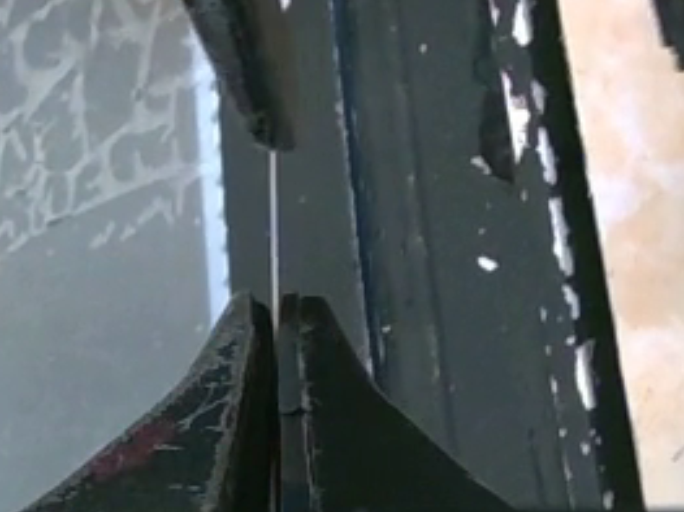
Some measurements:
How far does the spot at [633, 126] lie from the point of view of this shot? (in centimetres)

Roughly 27 cm.

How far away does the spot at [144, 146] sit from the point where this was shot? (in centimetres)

Roughly 39 cm.

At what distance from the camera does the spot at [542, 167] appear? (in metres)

Roughly 0.28 m.

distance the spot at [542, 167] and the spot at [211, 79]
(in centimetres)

Roughly 13 cm.

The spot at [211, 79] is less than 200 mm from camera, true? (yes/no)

No.

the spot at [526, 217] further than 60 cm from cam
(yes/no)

No.

